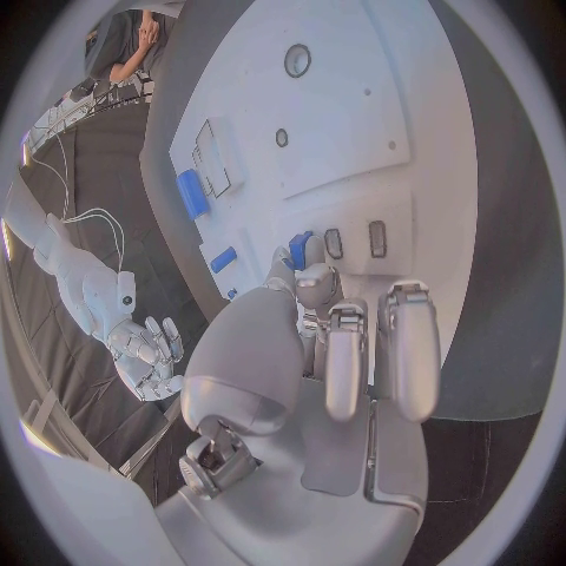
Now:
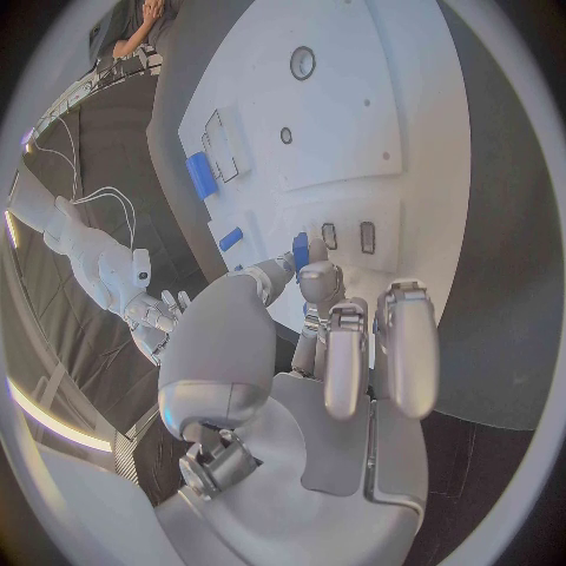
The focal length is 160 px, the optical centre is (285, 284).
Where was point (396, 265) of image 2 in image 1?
[410, 266]
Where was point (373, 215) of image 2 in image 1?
[382, 212]
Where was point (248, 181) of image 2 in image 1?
[241, 194]
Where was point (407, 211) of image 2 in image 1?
[417, 204]
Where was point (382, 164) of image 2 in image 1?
[388, 155]
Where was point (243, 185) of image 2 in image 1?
[236, 200]
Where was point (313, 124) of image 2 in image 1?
[311, 121]
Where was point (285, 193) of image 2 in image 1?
[282, 203]
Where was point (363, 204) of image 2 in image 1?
[370, 202]
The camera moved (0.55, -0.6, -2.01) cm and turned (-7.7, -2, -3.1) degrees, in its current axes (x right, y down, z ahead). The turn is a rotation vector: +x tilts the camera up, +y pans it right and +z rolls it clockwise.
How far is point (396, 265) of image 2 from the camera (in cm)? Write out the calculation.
In image 1: (410, 266)
Lens distortion: too large to triangulate
Depth ≈ 11.4 cm
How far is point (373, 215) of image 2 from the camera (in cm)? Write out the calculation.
In image 1: (382, 212)
Lens distortion: too large to triangulate
Depth ≈ 10.7 cm
